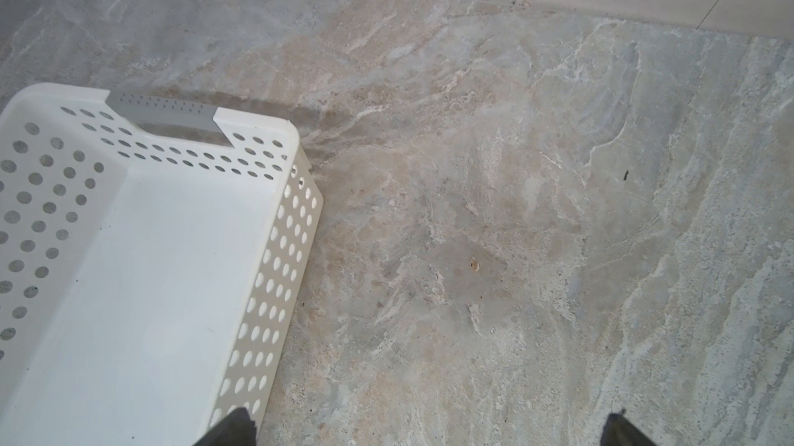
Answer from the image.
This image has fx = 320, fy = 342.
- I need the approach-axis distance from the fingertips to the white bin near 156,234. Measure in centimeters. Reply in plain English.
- The axial distance from the jaws to the white bin near 156,234 is 19 cm.
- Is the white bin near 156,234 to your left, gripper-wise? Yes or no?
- yes
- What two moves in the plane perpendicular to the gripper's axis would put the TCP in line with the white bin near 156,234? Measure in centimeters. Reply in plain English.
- The in-plane displacement from the gripper axis to the white bin near 156,234 amounts to 26 cm left and 4 cm down.
